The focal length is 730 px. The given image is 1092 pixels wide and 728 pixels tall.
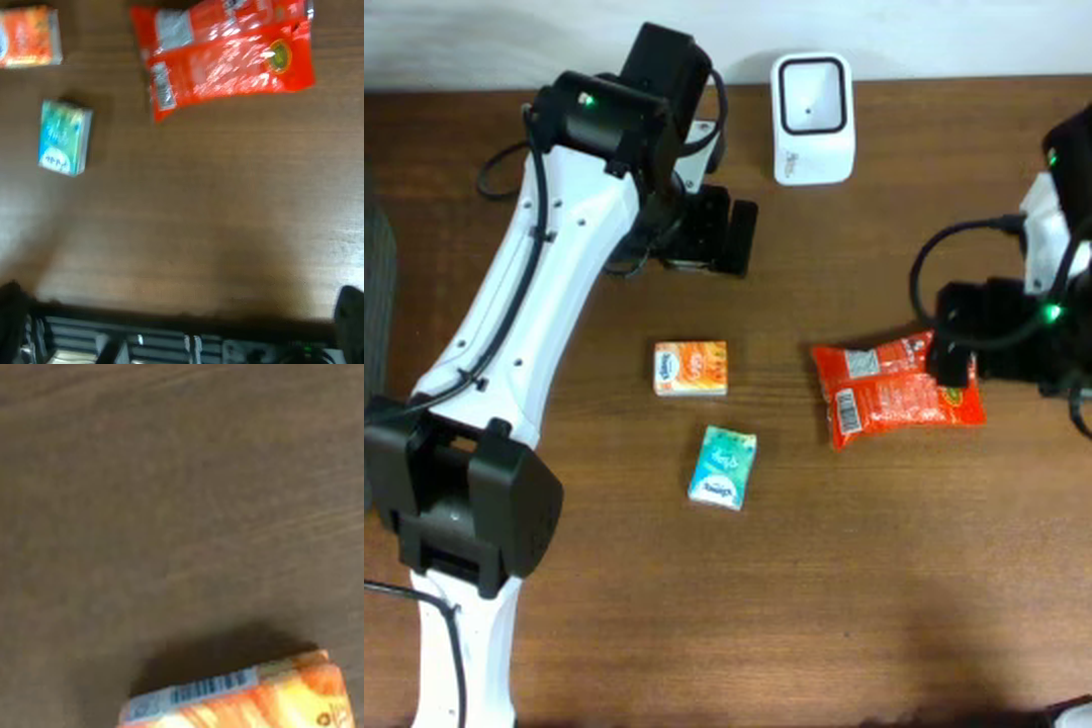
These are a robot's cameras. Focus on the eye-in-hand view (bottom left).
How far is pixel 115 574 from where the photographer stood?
0.829 ft

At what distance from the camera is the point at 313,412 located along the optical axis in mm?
245

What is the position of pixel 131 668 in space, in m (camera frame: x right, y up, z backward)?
(-0.017, -0.043, -0.256)

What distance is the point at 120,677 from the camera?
257 millimetres

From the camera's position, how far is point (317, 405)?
245mm

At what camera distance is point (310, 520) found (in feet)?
0.818

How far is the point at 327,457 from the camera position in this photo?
0.247 metres

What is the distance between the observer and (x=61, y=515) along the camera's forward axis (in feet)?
0.823

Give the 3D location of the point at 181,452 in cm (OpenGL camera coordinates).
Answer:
(0.1, 3.0, -24.8)

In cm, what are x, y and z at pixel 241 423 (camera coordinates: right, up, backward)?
(2.0, 4.0, -24.6)

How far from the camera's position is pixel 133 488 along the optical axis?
0.249 meters

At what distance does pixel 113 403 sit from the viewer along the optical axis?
0.246 m

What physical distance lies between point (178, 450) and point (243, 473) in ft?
0.073
